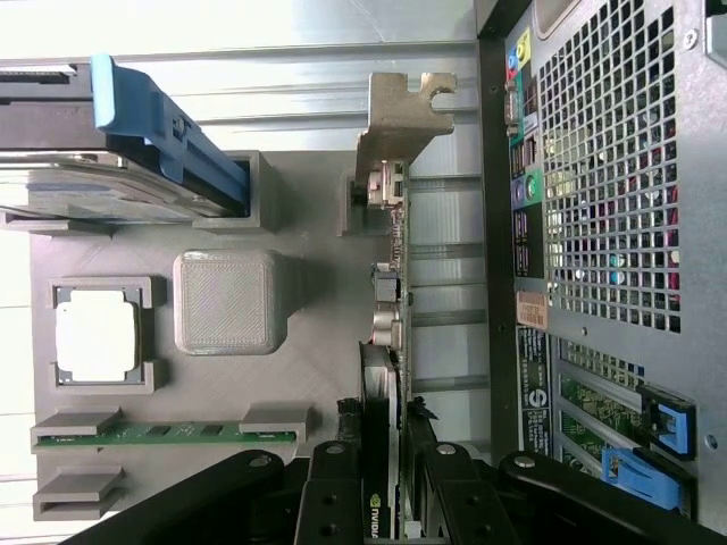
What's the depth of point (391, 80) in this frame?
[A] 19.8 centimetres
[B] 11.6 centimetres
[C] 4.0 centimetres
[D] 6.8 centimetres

[B] 11.6 centimetres

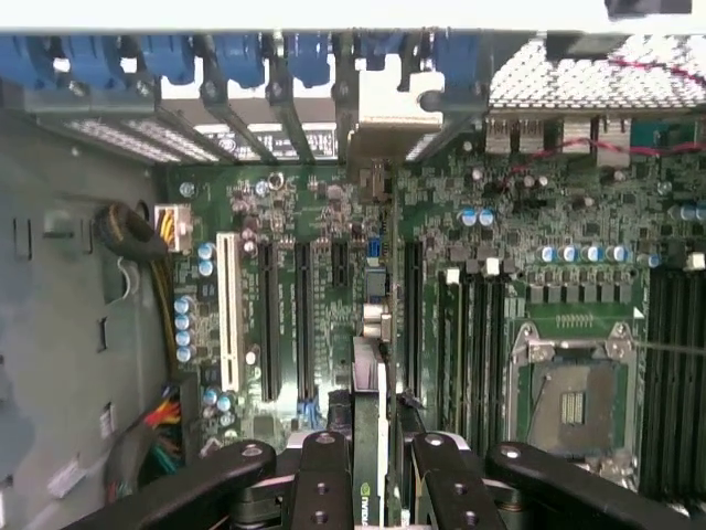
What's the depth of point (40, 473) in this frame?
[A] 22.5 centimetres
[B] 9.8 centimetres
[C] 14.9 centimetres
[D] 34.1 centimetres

[C] 14.9 centimetres

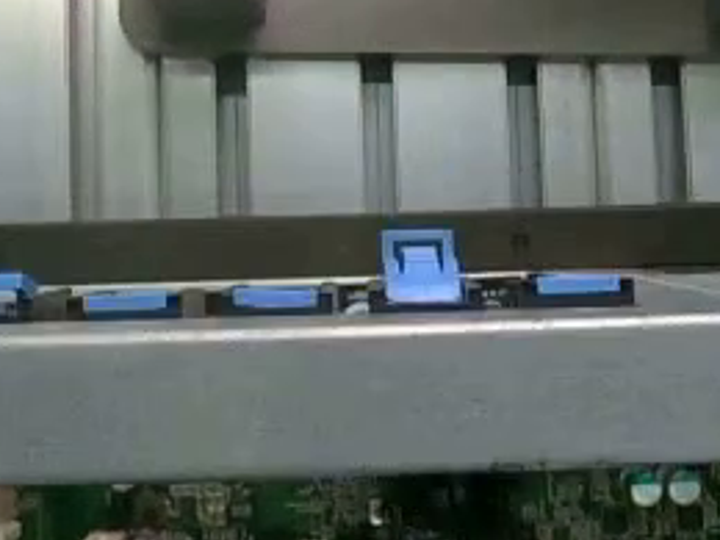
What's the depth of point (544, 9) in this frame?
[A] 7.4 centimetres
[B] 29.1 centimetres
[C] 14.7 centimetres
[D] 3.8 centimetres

[B] 29.1 centimetres

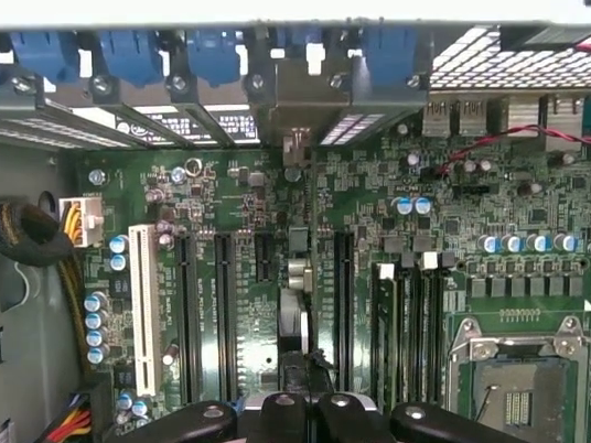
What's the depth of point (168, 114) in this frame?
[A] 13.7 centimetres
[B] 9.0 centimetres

[A] 13.7 centimetres

